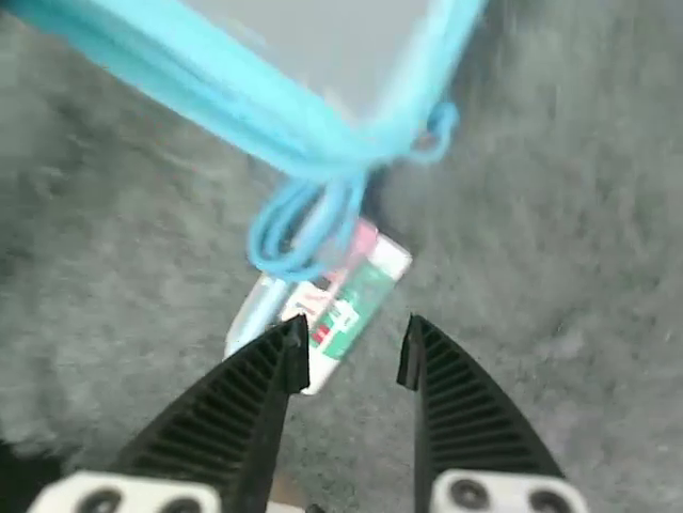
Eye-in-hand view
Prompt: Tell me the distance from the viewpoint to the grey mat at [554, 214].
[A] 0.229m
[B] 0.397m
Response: A

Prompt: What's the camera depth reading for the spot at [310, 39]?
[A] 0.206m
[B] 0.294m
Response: A

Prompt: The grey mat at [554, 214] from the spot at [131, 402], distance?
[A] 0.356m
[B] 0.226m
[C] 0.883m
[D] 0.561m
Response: B

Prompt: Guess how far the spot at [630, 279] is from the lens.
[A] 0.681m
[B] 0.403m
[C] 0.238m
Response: C

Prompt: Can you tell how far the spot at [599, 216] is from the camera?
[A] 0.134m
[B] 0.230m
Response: B

